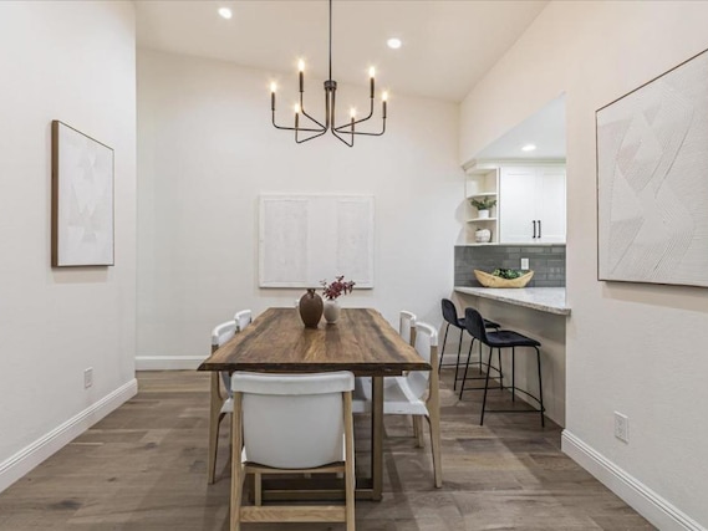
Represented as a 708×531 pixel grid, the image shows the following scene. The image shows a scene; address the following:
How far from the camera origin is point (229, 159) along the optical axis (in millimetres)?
4808

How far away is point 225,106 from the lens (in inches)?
189

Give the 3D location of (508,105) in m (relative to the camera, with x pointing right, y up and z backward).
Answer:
(1.26, 1.32, -3.67)

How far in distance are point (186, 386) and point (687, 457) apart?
12.4ft

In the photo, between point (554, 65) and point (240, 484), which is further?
point (554, 65)

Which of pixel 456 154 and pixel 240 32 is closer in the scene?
pixel 240 32

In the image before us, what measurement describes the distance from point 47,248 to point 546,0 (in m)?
3.58

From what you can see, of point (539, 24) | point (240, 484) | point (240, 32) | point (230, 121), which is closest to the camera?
point (240, 484)

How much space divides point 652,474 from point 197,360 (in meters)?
4.10

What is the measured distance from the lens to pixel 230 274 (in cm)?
482

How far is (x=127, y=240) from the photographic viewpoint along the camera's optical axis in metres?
3.81

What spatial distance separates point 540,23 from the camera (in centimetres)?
312

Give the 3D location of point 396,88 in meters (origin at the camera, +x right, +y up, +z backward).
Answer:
(0.46, 1.92, -4.83)

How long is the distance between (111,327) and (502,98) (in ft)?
12.3

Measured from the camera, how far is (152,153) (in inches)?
186

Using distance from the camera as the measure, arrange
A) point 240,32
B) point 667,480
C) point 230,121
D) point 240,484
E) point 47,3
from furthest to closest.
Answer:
1. point 230,121
2. point 240,32
3. point 47,3
4. point 667,480
5. point 240,484

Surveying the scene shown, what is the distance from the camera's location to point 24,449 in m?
2.44

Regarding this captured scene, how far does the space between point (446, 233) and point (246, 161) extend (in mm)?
2353

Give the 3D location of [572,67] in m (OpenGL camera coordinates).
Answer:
(1.32, 1.19, -2.70)

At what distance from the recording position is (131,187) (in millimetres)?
3896

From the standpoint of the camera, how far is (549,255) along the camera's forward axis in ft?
15.8

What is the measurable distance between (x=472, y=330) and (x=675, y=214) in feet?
5.81

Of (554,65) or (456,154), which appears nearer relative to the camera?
(554,65)
